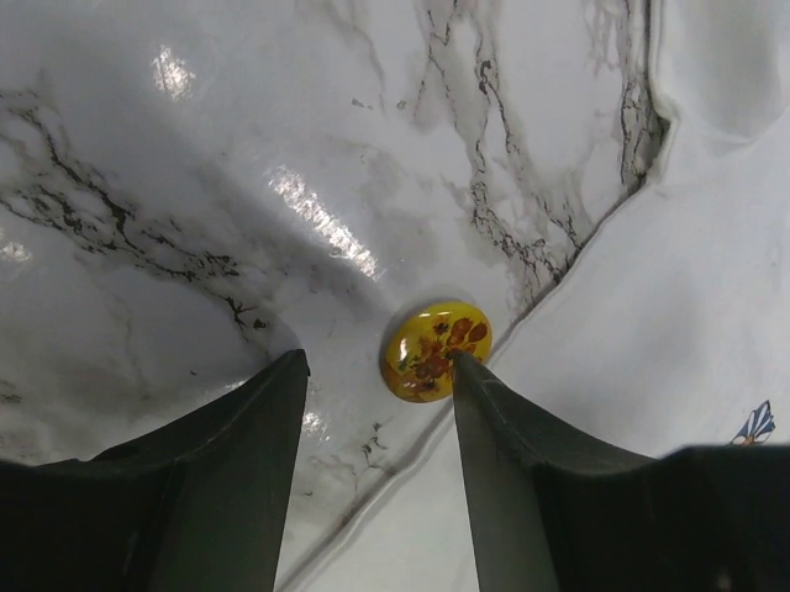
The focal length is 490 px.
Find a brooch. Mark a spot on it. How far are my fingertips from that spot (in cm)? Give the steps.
Where the fingertips would meet: pixel (377, 362), depth ≈ 14.9 cm
Brooch: pixel (436, 349), depth ≈ 17.3 cm
Ahead = object depth − fingertip depth = 17.3 − 14.9 = 2.4 cm
Right of the fingertips ≈ 2.0 cm
Down from the fingertips ≈ -0.2 cm
Straight-line distance = √(ahead² + right² + down²) = √(2.4² + 2.0² + (-0.2)²) = 3.1 cm
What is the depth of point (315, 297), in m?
0.147
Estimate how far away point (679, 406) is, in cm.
31.3
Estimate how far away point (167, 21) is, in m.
0.103
